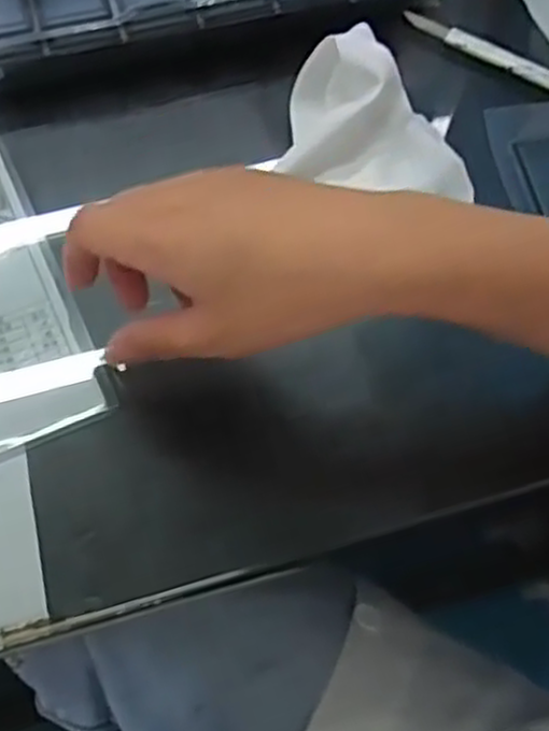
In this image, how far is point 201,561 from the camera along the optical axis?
38.7cm

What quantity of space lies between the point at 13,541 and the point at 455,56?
39.4 centimetres

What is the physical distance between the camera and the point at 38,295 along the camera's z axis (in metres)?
0.423

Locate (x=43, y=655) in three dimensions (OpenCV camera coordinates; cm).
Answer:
(-13.2, 16.6, 44.6)

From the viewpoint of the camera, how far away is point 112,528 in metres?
0.375

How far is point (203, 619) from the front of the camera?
1.465ft

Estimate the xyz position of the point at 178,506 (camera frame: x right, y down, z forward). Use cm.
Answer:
(-4.8, 7.0, 39.5)

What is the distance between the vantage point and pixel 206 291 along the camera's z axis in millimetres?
301

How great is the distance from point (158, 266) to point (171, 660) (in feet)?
0.804

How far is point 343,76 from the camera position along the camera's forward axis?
45.9cm

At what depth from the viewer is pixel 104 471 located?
38.5 centimetres

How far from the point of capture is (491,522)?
1.153 metres

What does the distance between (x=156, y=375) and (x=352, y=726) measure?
221 millimetres

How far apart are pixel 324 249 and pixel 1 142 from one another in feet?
0.892

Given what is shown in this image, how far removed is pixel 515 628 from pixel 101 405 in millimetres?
927

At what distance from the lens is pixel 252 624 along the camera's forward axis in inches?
17.77

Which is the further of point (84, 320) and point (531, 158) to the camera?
point (531, 158)

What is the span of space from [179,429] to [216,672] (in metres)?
0.145

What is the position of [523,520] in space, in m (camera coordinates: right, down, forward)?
(0.329, 0.209, 1.125)
